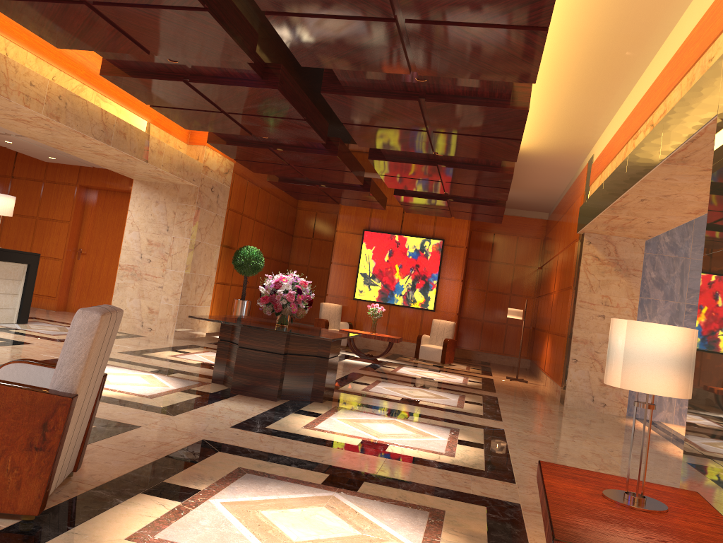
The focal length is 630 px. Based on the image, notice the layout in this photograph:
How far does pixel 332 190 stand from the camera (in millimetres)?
12819

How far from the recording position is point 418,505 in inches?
151

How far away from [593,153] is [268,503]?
8451 millimetres

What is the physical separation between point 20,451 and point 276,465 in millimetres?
1828

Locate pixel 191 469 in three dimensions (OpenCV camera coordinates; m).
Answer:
(-1.05, 1.38, 3.88)

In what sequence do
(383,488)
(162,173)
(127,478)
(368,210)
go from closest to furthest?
(127,478) < (383,488) < (162,173) < (368,210)

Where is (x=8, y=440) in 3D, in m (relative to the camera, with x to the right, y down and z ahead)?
(-1.56, 0.86, 2.76)

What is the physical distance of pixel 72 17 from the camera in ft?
18.2

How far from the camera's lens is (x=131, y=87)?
7483mm

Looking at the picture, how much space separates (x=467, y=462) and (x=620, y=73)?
4.79 m

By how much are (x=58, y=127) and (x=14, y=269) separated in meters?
3.15

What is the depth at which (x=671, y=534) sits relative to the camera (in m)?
2.21

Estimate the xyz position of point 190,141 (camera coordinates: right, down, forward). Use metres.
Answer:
(-3.10, -1.91, 11.33)

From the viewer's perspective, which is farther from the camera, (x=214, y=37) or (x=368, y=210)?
(x=368, y=210)

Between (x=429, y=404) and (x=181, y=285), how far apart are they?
533 centimetres

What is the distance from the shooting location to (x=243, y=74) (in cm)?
672

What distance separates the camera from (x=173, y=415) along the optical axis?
17.2ft

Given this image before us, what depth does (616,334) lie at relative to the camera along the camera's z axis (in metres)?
2.61

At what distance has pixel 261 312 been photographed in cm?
1622

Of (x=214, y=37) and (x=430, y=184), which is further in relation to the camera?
(x=430, y=184)

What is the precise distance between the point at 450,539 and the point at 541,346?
10.9 meters

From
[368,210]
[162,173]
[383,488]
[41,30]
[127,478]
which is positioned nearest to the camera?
[127,478]

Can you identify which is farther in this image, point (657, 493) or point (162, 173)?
point (162, 173)
